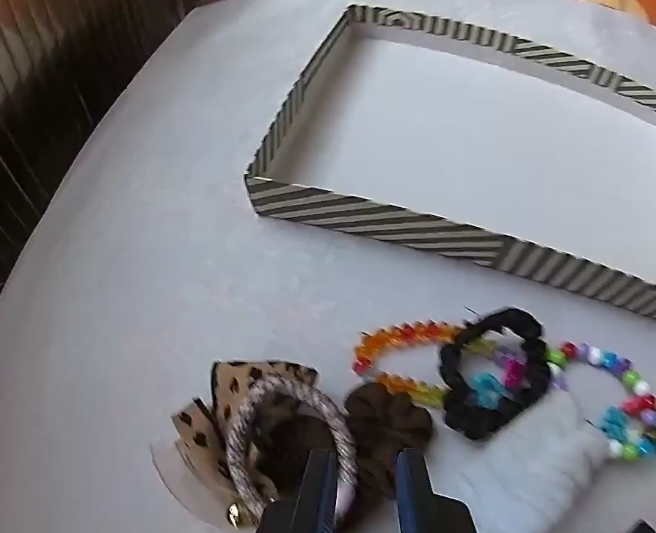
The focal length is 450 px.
<question>What's the distance to the striped tray located at (390, 218) from the camera position? Reply in plain English.</question>
<answer>23.9 centimetres.</answer>
<question>What's the distance to the brown scrunchie located at (386, 434) from the camera position? Reply in plain English.</question>
<answer>18.2 centimetres.</answer>
<question>What's the distance to the white table located at (89, 368) from the camera position? Reply in plain English.</question>
<answer>21.9 centimetres.</answer>
<question>What's the distance to the spot at pixel (170, 455) from the camera position? Reply in plain English.</question>
<answer>19.2 centimetres.</answer>
<question>What's the distance to the leopard-print bow located at (206, 434) from the camera position? Reply in plain English.</question>
<answer>17.1 centimetres.</answer>
<question>What's the distance to the black scrunchie located at (492, 379) from the camera position? Reply in plain English.</question>
<answer>20.4 centimetres.</answer>
<question>what is distance between the brown scrunchie located at (386, 434) and the striped tray located at (390, 218)
Reply in plain English.</question>
<answer>Around 11.4 centimetres, point to point.</answer>
<question>what is distance of the spot at pixel (586, 45) to the camera
Reply in plain English.</question>
<answer>Approximately 36.0 centimetres.</answer>
